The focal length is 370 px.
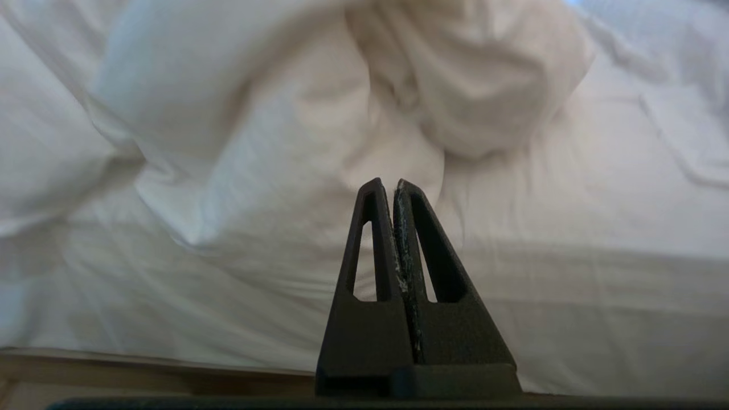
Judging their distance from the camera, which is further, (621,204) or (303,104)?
(621,204)

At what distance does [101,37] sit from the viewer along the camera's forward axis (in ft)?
1.116

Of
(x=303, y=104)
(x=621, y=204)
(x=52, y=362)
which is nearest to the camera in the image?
(x=303, y=104)

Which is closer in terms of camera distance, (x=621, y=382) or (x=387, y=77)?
(x=387, y=77)

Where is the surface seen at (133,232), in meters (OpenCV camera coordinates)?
(-0.233, 0.026, 0.366)

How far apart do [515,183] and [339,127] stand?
19.3 centimetres

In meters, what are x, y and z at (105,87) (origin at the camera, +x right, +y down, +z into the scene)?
(-0.217, -0.099, 0.305)

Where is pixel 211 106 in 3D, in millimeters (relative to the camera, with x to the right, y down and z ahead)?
(-116, -74, 273)

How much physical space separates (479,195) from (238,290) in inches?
10.22

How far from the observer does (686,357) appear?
376 millimetres

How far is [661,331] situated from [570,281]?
11.5 cm

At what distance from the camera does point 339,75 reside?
0.810ft

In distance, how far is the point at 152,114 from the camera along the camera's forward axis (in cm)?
29.5

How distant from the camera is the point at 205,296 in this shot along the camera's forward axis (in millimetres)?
393

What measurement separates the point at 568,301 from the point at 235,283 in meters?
0.324

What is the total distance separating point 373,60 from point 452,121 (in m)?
0.079

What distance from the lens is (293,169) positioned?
25.5cm

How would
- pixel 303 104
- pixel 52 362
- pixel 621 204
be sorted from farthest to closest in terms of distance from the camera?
pixel 52 362 > pixel 621 204 > pixel 303 104

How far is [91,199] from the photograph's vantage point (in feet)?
1.189

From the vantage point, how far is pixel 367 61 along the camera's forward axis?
0.270 m

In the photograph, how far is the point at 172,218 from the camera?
32.0 centimetres

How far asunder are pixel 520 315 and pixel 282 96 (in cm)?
29.5
